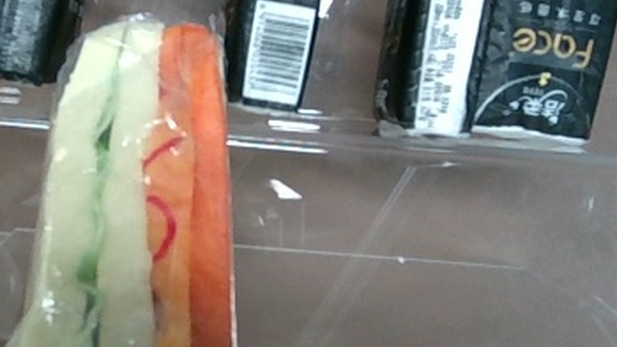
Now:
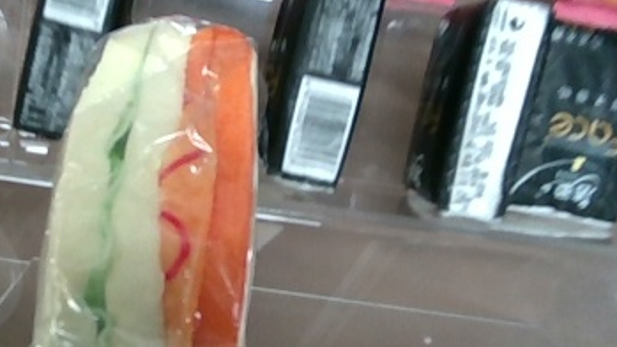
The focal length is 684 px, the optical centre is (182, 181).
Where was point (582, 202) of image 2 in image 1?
[552, 118]
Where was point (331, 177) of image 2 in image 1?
[293, 101]
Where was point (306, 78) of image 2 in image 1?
[261, 1]
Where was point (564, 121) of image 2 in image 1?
[528, 36]
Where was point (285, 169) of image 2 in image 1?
[246, 94]
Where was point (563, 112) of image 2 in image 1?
[525, 27]
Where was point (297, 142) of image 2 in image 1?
[256, 67]
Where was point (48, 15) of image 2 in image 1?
out of view
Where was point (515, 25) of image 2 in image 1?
out of view
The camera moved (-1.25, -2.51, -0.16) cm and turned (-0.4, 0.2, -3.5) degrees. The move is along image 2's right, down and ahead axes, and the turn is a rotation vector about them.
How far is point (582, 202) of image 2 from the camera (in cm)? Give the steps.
In image 1: (552, 118)
Lens distortion: small
Corrected for the turn = (552, 118) rotated by (0.4, -0.2, 3.5) degrees = (552, 136)
Shift in y = 136 - 202 = -66 px
Pixels from centre = 136 - 181 = -45 px
Depth = (focal length · move down - pixels from centre · move ahead) / shift = (684 · (-2.51) - (-45) · (-0.16)) / (-66) = (-1716.84 - 7.2) / (-66) = -1724.04 / (-66) = 26.1 cm
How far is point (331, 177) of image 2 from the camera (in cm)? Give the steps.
In image 1: (293, 101)
Lens distortion: small
Corrected for the turn = (293, 101) rotated by (0.4, -0.2, 3.5) degrees = (295, 103)
Shift in y = 103 - 177 = -74 px
Pixels from centre = 103 - 181 = -78 px
Depth = (focal length · move down - pixels from centre · move ahead) / shift = (684 · (-2.51) - (-78) · (-0.16)) / (-74) = (-1716.84 - 12.48) / (-74) = -1729.32 / (-74) = 23.4 cm
